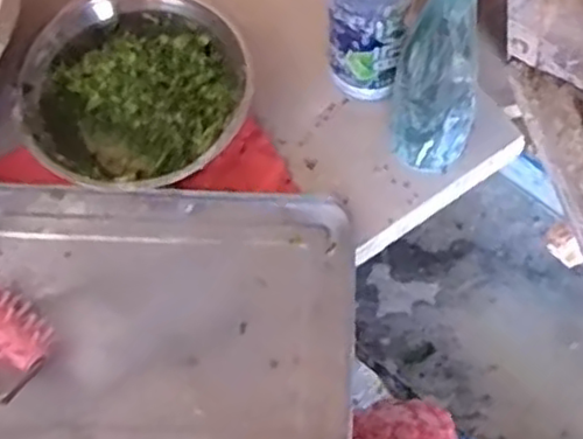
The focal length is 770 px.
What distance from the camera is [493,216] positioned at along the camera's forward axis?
0.927 metres

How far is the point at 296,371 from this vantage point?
58.2cm

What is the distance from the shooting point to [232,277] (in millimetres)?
622

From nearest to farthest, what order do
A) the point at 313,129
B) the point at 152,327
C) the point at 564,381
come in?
the point at 152,327
the point at 313,129
the point at 564,381

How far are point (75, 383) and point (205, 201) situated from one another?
0.583ft

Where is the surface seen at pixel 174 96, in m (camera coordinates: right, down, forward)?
(-0.100, -0.105, 0.666)

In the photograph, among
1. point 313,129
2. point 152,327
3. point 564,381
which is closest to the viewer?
point 152,327

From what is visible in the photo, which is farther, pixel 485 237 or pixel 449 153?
pixel 485 237

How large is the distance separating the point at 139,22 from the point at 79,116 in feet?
0.320

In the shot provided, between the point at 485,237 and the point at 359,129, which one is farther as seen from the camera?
the point at 485,237

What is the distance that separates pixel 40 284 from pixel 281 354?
20.6 centimetres

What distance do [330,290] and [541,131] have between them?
0.204 m

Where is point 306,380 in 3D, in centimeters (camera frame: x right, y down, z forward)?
(1.1, 12.1, 57.7)

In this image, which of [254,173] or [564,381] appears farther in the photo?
[564,381]

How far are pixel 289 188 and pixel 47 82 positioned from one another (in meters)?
0.224

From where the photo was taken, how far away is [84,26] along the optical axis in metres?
0.664

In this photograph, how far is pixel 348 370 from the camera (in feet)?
1.882

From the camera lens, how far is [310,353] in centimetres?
58.8

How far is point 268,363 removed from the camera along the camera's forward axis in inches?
23.19

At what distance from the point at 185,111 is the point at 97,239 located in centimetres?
13.1

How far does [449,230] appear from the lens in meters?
0.928

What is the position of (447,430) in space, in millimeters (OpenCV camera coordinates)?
(140, 189, 683)

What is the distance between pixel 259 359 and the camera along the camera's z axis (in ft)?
1.940
